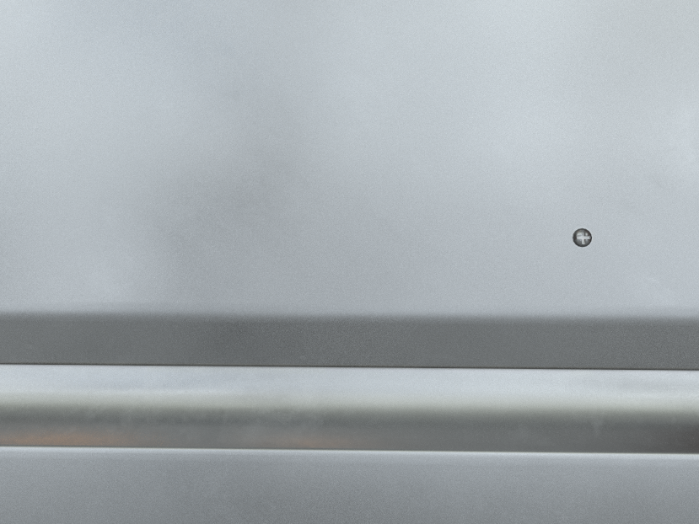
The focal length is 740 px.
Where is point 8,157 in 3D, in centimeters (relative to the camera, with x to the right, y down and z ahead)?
(-16, -5, 35)

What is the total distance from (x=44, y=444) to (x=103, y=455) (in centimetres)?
3

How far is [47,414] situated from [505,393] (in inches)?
8.1

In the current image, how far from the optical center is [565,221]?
0.33m

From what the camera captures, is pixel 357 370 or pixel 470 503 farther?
pixel 357 370

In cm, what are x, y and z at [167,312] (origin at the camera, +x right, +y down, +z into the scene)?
(-8, 2, 34)

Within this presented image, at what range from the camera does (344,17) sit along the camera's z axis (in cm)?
34

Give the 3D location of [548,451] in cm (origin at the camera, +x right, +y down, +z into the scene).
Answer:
(9, 8, 32)

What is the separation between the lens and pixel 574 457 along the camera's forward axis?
1.06 ft

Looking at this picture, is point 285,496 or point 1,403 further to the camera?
point 1,403

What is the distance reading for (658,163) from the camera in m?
0.33

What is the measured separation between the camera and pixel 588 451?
32cm

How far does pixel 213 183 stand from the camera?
342 millimetres

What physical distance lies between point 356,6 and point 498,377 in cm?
18

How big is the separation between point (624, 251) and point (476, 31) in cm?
12

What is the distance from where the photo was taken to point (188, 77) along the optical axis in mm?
343

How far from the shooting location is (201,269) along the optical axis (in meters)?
0.34

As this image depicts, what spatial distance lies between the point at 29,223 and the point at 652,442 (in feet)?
0.96

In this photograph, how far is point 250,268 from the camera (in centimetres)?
34

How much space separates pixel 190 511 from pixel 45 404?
0.08m

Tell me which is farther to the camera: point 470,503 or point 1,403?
point 1,403
